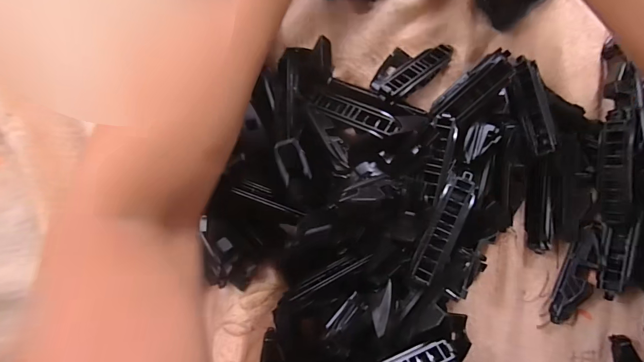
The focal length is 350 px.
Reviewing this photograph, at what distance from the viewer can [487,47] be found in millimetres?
284

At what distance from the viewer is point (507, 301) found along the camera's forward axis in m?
0.271

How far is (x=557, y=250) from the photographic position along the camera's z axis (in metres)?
0.281

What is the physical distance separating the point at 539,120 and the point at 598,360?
198 mm

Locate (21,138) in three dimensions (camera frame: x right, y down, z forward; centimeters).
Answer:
(-21.4, -3.1, 24.6)

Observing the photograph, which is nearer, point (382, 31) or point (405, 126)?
point (405, 126)

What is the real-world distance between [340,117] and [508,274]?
18.0 cm

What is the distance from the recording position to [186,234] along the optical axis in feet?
0.609

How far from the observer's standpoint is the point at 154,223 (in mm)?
164

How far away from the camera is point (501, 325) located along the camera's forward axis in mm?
272

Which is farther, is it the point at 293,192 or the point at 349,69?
the point at 349,69

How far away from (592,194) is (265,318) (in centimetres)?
26.8

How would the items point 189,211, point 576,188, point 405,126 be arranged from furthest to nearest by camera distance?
1. point 576,188
2. point 405,126
3. point 189,211

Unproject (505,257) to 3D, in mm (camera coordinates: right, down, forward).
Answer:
(146, 61, 274)

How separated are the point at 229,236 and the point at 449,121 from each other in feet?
0.598

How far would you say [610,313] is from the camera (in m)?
0.276

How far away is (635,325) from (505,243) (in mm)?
124

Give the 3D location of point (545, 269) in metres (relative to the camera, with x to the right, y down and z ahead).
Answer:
(0.181, 0.072, 0.280)

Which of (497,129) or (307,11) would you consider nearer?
(497,129)

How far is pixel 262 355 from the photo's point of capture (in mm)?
264

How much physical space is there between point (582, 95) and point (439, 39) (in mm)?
124

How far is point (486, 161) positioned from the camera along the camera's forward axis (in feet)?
0.844

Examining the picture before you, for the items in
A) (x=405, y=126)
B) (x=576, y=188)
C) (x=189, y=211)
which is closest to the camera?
(x=189, y=211)
